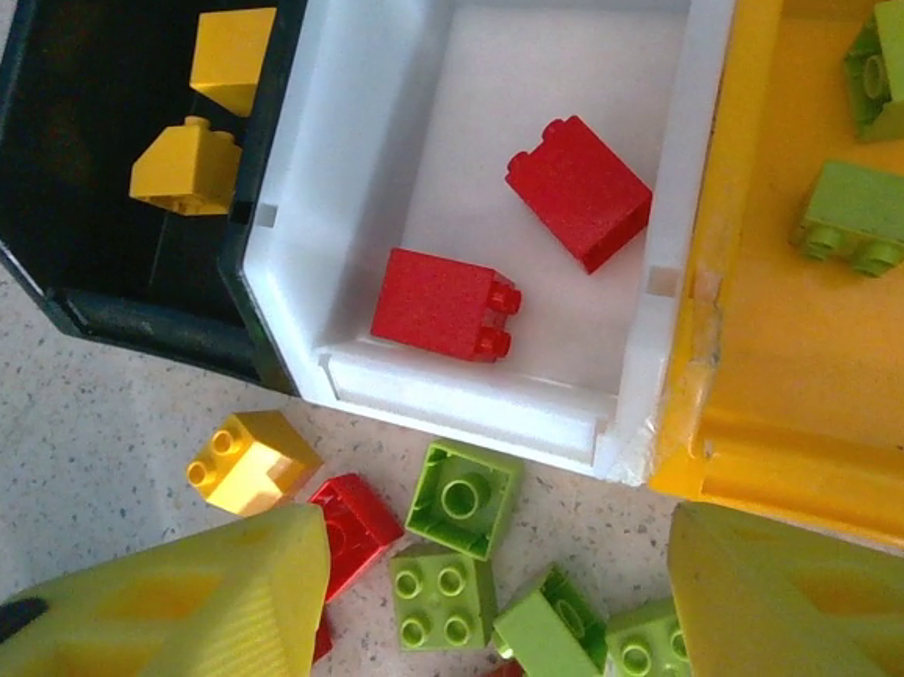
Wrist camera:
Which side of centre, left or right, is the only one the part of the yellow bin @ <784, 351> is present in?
right
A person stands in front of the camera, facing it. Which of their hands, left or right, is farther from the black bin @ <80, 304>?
left
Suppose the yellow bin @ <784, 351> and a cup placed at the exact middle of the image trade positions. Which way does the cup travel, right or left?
right
